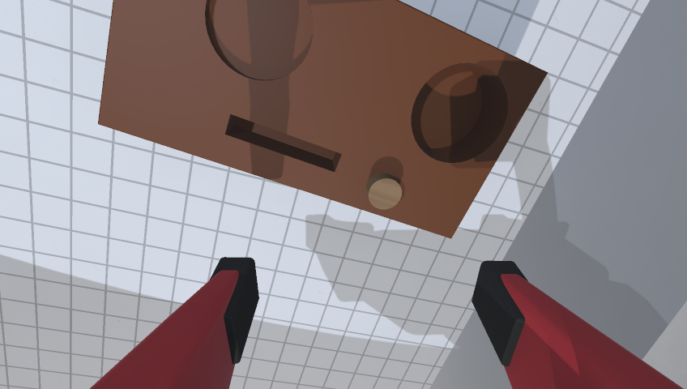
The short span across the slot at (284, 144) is 0.008 meters.
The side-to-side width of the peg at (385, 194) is 0.013 meters.
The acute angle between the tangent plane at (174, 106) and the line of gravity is 90 deg.
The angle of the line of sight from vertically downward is 24 deg.
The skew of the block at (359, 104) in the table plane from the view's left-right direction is 22 deg.
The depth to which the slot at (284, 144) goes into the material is 0.015 meters.
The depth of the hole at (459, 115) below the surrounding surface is 0.021 meters.
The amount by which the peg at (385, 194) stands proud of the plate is 0.006 meters.
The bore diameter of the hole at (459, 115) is 0.037 meters.
